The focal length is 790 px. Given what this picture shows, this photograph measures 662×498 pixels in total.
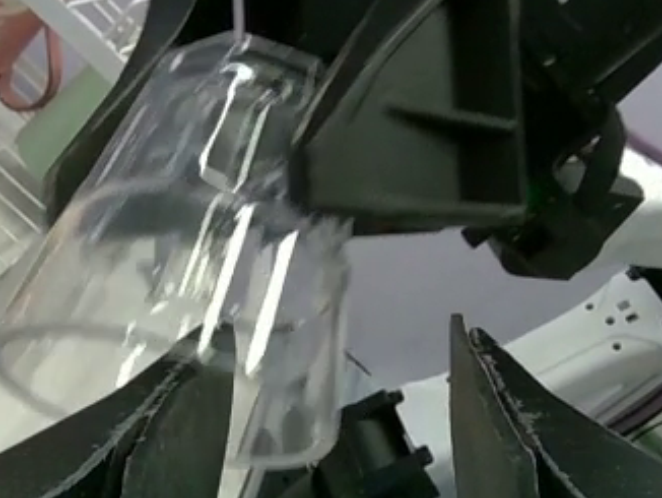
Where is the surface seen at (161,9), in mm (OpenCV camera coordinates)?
(-45, -64, 212)

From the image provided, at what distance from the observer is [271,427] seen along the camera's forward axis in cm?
14.5

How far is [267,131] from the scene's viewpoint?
0.149m

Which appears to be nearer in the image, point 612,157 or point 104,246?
point 104,246

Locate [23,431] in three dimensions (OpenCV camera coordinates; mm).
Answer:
(-196, 117, 516)

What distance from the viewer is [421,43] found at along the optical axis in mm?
179

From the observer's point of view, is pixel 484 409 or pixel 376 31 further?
pixel 376 31

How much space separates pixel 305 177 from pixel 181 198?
0.86 inches

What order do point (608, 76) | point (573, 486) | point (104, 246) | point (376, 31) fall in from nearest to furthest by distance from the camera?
1. point (573, 486)
2. point (104, 246)
3. point (376, 31)
4. point (608, 76)

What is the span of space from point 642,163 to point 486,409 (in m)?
0.322

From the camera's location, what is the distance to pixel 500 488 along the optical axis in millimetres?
90

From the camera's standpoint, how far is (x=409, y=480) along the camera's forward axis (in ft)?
1.693

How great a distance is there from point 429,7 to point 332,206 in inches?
2.24

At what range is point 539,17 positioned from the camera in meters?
0.269

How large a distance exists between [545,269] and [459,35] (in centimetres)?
16.2

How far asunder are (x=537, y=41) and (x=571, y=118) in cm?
4.1

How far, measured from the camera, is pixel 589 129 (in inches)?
11.81

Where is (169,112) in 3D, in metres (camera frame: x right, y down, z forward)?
(-0.030, -0.026, 0.152)

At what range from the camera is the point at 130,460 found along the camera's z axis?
9.5 cm

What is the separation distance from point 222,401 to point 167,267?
24 millimetres

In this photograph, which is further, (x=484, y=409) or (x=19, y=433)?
(x=19, y=433)

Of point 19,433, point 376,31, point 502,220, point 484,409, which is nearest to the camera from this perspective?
point 484,409

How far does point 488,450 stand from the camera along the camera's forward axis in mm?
101
